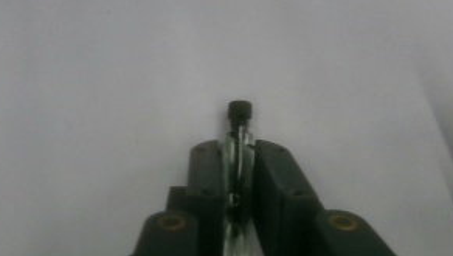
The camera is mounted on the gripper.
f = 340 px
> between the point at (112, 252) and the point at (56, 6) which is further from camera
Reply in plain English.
The point at (56, 6) is further away.
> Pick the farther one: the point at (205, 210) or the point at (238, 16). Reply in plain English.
Probably the point at (238, 16).
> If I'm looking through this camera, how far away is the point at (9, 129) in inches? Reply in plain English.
Around 4.5 inches.
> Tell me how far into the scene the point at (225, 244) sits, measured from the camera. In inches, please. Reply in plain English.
3.4 inches.
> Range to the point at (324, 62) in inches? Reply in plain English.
Close to 4.9 inches.
